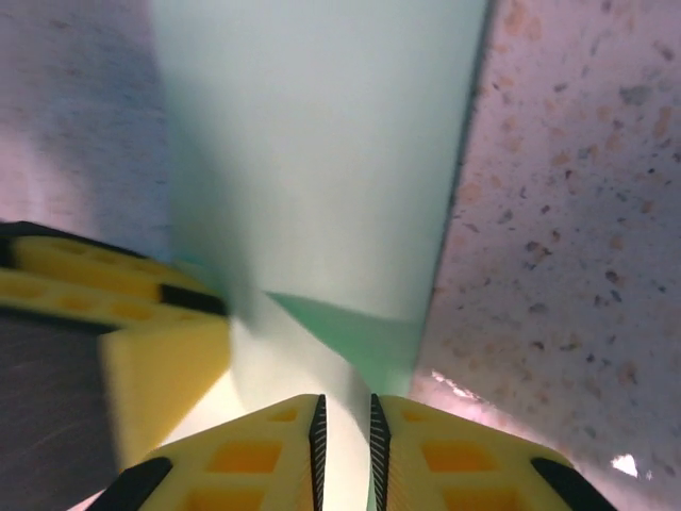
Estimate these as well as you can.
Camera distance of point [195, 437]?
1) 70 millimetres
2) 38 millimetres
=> 1)
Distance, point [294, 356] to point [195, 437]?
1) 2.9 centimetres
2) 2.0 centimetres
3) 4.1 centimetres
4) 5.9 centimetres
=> 4)
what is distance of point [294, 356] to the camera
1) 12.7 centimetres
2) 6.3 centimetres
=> 1)
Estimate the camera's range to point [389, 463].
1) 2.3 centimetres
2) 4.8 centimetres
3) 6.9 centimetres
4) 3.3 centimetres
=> 3)
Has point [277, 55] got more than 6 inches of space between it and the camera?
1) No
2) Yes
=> 1)
